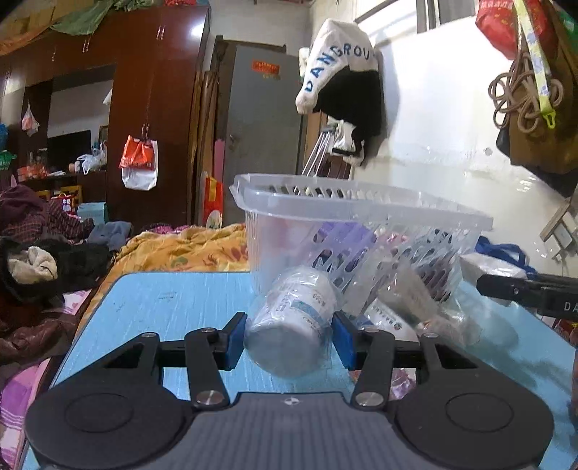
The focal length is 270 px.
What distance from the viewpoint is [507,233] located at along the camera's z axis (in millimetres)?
624

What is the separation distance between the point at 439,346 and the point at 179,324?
22.2cm

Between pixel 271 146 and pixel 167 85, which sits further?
pixel 271 146

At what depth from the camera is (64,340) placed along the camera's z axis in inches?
20.64

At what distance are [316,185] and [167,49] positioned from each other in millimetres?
2362

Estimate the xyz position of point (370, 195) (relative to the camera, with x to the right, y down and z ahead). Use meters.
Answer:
(0.124, -0.093, 0.384)

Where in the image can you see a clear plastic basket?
[361,206]

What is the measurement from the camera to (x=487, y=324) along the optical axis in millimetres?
263

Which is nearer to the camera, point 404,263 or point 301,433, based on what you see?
point 301,433

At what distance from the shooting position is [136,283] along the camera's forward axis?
29.7 cm

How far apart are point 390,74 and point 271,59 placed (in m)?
1.622

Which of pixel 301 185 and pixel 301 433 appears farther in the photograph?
pixel 301 185

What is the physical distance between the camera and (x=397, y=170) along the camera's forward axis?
117.8cm

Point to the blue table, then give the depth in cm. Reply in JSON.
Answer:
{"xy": [173, 300], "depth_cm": 27.2}

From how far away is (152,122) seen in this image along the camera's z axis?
6.120 feet

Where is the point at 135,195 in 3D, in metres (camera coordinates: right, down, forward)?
(-1.335, -0.540, 2.041)

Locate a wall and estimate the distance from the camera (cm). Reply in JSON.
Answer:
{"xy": [452, 127], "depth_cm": 80.4}

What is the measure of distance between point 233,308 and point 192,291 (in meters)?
0.061

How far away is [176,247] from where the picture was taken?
41.43 inches

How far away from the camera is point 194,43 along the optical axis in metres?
1.671
